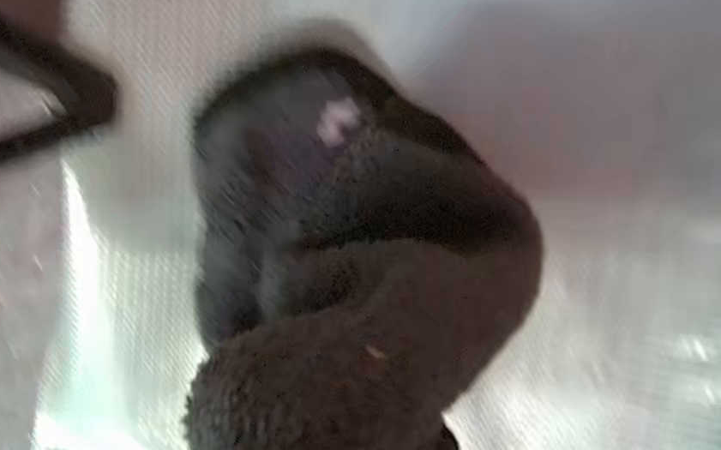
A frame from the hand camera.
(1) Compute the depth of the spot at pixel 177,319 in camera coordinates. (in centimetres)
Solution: around 20.5 cm
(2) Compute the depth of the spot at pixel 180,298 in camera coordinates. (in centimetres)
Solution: around 20.3 cm
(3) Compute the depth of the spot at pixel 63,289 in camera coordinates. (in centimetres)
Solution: around 21.0 cm
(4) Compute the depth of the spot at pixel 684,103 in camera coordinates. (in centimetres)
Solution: around 17.6 cm
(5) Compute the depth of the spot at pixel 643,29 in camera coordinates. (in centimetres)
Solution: around 17.5 cm
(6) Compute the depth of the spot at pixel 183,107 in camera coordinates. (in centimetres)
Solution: around 19.3 cm
